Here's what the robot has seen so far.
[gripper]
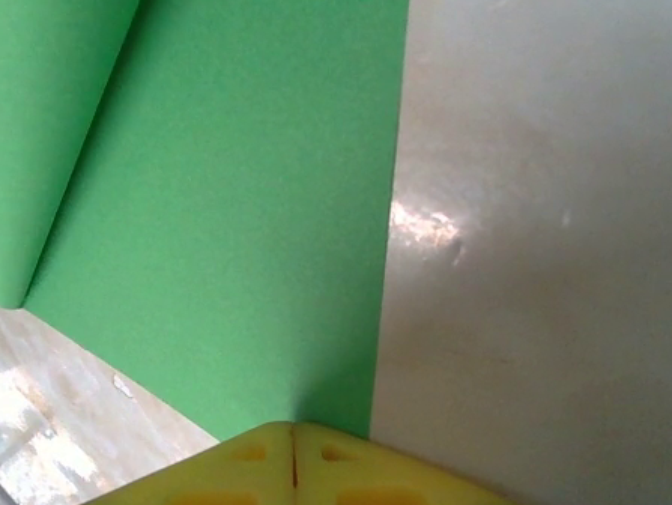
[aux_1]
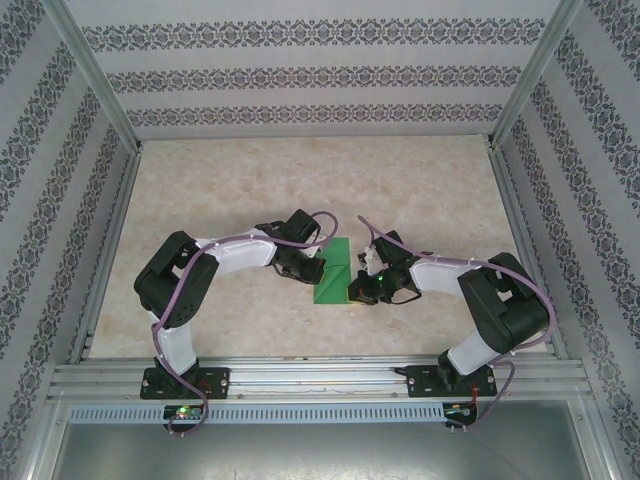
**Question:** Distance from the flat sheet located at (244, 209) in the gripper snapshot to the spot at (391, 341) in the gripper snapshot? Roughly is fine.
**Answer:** Approximately 0.03 m

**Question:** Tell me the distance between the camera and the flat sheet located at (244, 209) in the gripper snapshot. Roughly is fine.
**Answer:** Approximately 0.08 m

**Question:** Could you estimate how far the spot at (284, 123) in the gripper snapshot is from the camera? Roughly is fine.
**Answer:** Approximately 0.07 m

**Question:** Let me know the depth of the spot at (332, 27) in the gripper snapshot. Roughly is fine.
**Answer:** Approximately 0.06 m

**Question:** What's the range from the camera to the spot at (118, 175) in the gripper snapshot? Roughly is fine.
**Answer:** Approximately 0.10 m

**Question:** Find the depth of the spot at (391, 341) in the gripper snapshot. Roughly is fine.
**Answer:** Approximately 0.07 m

